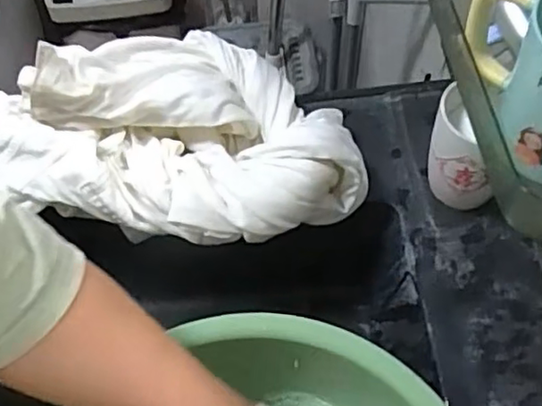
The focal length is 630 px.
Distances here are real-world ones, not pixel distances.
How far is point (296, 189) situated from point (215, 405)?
18.5cm

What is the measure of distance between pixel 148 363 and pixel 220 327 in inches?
4.40

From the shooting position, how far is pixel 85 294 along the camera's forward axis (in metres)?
0.36

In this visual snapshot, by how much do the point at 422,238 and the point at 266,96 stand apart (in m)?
0.19

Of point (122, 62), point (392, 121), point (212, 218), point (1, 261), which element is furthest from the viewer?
point (392, 121)

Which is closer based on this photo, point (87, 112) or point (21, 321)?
point (21, 321)

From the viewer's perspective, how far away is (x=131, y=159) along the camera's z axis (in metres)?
0.56

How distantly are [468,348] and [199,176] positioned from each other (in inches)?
10.35

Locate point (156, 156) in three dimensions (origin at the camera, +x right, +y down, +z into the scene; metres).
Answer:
(-0.101, -0.041, 0.557)

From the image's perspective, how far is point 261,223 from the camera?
0.51 metres

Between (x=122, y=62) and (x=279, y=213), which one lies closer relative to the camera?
(x=279, y=213)

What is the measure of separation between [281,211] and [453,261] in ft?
0.54

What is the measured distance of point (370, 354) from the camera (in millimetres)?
469

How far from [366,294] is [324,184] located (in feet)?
0.60

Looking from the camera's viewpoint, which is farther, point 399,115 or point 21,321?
point 399,115

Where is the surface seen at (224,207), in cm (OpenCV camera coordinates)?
(-3.8, 0.4, 51.3)

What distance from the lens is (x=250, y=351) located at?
0.58 metres

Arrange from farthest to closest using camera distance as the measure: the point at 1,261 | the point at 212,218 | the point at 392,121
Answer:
the point at 392,121 → the point at 212,218 → the point at 1,261

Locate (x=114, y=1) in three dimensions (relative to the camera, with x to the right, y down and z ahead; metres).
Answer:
(-0.422, -0.545, 1.697)

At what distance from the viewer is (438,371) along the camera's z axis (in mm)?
507

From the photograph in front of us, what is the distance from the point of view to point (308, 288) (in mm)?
654

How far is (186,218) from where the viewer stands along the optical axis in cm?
50.6

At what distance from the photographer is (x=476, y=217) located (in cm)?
58.5
